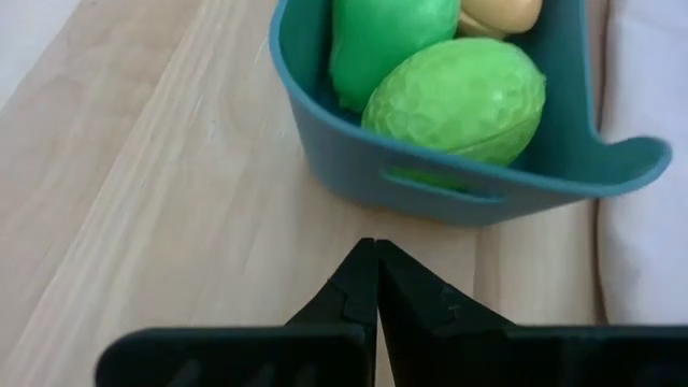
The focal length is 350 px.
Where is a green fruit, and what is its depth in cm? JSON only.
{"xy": [457, 102], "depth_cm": 9.9}
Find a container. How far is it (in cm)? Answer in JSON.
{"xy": [570, 168], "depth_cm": 10.9}
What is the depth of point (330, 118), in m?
0.077
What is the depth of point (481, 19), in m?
0.126
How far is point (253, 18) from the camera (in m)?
0.164
